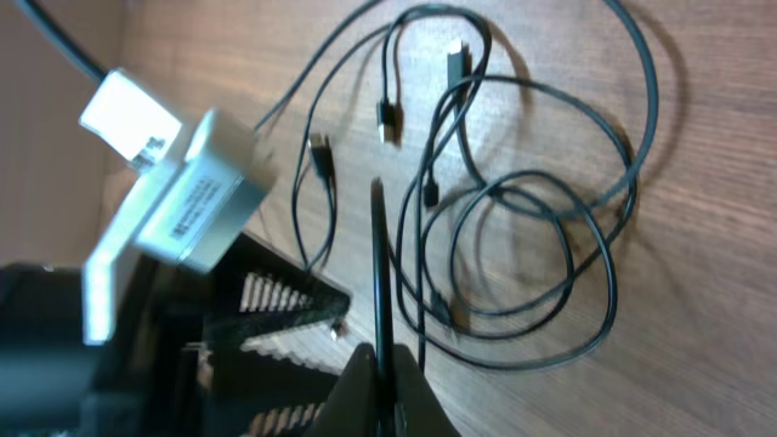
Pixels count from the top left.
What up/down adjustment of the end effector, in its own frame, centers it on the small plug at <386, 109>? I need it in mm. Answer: up 23 mm
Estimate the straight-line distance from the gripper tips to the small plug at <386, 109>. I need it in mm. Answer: about 224 mm
